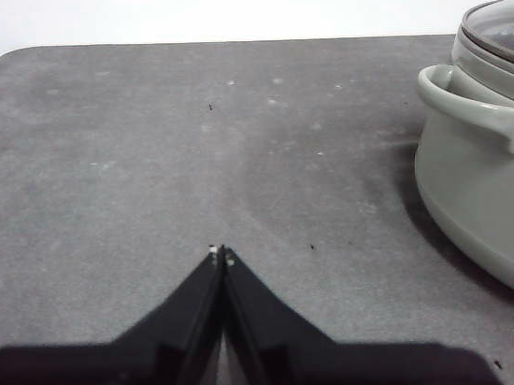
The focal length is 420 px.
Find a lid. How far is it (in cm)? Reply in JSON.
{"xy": [488, 24], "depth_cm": 30.2}
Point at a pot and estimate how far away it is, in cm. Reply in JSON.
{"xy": [464, 152], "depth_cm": 25.5}
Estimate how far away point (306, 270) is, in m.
0.292
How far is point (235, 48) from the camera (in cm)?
72.0
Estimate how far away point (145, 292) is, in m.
0.279
